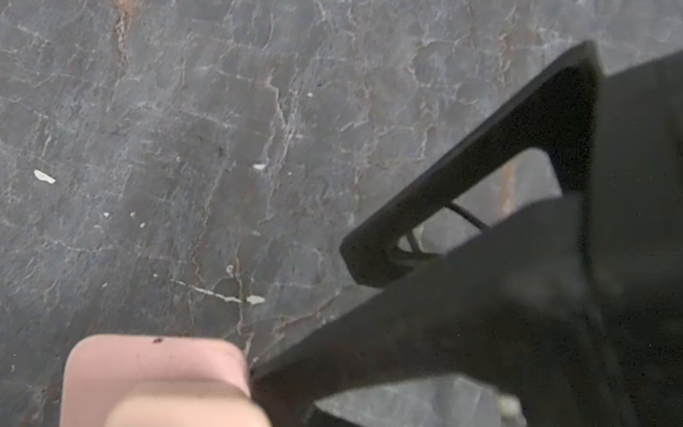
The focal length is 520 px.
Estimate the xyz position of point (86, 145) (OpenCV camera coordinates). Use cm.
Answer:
(-9.7, -2.5, 18.4)

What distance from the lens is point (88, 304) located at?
167mm

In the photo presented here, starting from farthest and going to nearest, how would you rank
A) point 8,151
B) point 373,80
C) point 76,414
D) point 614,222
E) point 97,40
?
point 373,80, point 97,40, point 8,151, point 76,414, point 614,222

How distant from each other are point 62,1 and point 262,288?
0.465ft

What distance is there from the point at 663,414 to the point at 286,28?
0.193 meters

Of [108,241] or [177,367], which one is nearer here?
[177,367]

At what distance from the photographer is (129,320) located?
17.0cm

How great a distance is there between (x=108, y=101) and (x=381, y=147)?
110 millimetres

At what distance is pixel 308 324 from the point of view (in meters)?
0.190

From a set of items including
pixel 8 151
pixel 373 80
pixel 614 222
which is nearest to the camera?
pixel 614 222

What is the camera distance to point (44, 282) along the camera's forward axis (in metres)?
0.164

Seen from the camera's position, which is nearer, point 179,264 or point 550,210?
point 550,210

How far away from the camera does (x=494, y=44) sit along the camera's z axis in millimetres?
255

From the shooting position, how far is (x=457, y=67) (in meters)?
0.245

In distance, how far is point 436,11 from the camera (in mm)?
253

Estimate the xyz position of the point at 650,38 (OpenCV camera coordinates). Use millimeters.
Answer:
(125, -71, 278)

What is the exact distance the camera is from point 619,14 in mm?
279

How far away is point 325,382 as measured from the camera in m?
0.105

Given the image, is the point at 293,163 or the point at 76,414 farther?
the point at 293,163

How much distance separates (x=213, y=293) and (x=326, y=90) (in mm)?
93

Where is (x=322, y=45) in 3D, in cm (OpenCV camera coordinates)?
(-1.0, -6.6, 23.0)

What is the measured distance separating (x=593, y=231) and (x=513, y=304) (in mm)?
12

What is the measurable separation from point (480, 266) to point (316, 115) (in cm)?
14.8
